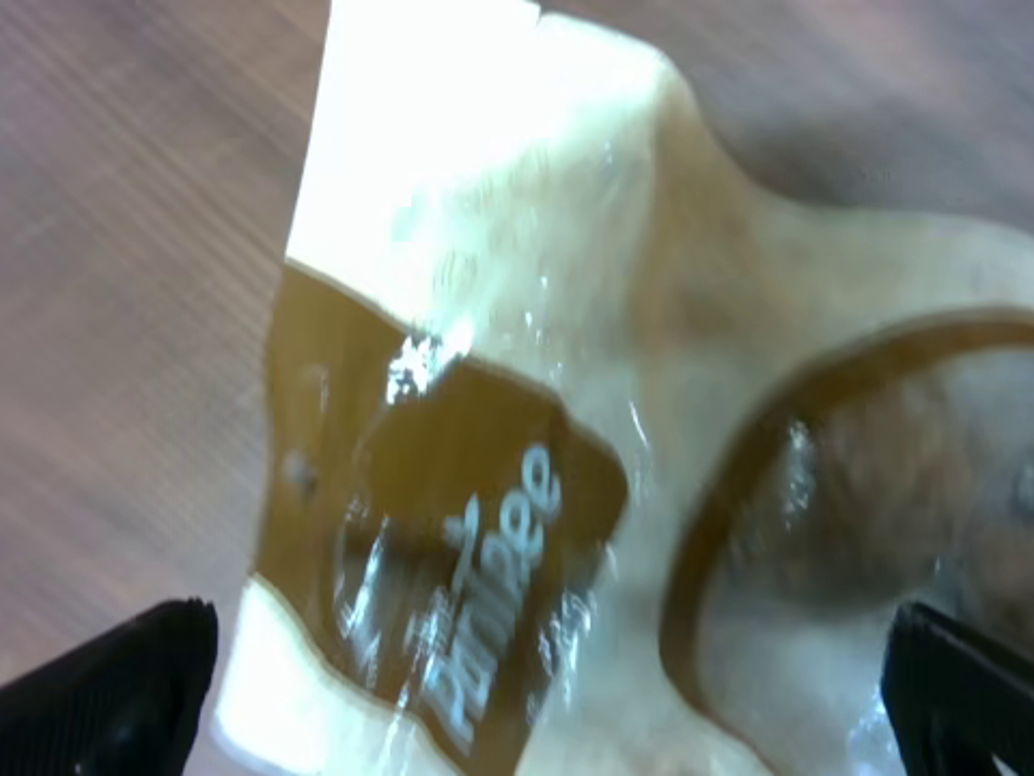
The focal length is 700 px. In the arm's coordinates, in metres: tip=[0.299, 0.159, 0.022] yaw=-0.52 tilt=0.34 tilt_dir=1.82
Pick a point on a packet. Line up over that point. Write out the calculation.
Packet: at (505, 432)
Spot straight below the gripper: (580, 559)
Gap right in the image ≈ -0.014 m
Gap up in the image ≈ 0.022 m
Image right, in the arm's axes = (cos(yaw), sin(yaw)) = (cos(-0.52), sin(-0.52)) = (0.868, -0.497)
Image up, in the arm's axes = (-sin(yaw), cos(yaw)) = (0.497, 0.868)
Move = gap right × image right + gap up × image up = -0.014 × (0.868, -0.497) + 0.022 × (0.497, 0.868) = (-0.001, 0.026) m
New position = tip + move = (0.299, 0.159) + (-0.001, 0.026) = (0.298, 0.185) m
Distance to move = √((-0.001)² + 0.026²) = 0.026 m
Already lined up (within 0.02 m)? 0.026 ≥ 0.02, so no
